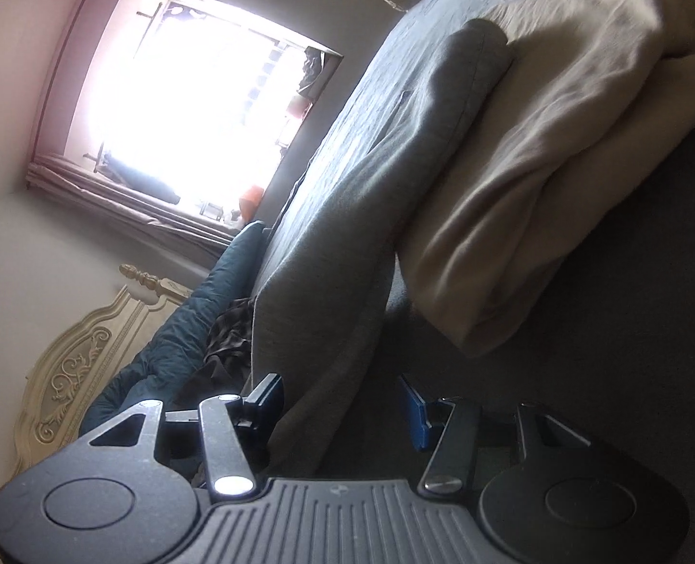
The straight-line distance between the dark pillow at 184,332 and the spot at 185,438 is 4 feet.
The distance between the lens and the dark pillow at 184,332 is 4 feet.
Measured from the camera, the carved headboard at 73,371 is 4 feet away.
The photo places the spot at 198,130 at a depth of 8 feet.
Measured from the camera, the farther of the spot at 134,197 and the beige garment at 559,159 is the spot at 134,197.
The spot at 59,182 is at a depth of 6 feet.
